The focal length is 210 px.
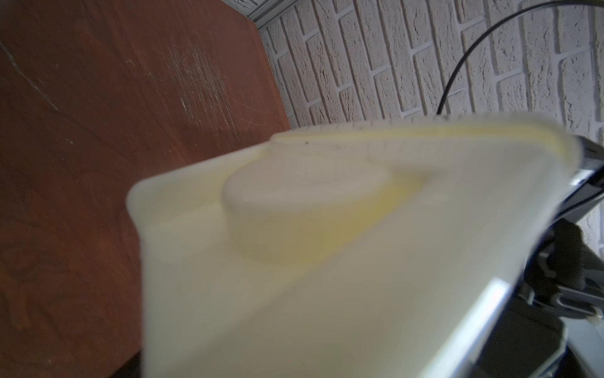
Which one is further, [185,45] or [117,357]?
[185,45]

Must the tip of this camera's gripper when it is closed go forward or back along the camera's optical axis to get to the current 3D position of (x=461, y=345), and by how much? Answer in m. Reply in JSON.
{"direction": "back", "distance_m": 0.023}

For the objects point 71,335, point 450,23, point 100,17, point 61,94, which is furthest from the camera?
point 450,23

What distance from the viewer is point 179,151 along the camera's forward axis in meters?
0.265

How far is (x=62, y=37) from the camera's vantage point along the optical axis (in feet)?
0.626

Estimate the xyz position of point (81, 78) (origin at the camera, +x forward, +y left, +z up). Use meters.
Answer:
(0.196, 0.201, 0.099)

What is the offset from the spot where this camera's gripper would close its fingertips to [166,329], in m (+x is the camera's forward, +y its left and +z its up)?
(0.002, 0.061, -0.008)

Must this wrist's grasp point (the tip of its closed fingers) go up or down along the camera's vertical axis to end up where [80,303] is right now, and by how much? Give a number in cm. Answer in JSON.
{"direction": "down", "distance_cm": 2.8}

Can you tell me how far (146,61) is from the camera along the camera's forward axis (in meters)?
0.256

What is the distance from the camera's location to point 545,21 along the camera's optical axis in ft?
1.334

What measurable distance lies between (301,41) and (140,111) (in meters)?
0.472

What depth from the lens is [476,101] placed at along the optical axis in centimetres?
47.8

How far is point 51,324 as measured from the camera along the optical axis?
0.147m

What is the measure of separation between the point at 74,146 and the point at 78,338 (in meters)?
0.143

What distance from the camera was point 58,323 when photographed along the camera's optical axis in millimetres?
150

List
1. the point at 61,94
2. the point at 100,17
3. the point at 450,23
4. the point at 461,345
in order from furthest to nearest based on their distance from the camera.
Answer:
the point at 450,23 > the point at 100,17 > the point at 61,94 > the point at 461,345

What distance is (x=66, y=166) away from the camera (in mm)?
173

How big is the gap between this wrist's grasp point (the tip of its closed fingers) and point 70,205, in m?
0.202

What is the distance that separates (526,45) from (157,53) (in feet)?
2.190

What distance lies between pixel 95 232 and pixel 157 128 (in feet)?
0.405

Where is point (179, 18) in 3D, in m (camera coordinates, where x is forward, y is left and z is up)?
(0.318, 0.179, 0.246)

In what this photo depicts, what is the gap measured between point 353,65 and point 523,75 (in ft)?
1.149

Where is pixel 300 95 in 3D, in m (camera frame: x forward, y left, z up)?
(0.603, -0.007, 0.258)

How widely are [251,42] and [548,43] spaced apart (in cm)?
61.0

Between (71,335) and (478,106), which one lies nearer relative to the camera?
(71,335)

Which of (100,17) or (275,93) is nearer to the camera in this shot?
(100,17)

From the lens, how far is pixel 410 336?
0.239ft
